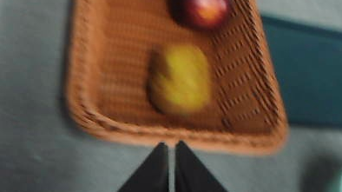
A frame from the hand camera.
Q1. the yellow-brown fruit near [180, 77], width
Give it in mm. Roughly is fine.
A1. approximately 57 mm

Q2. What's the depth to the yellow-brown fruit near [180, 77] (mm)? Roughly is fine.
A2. approximately 342 mm

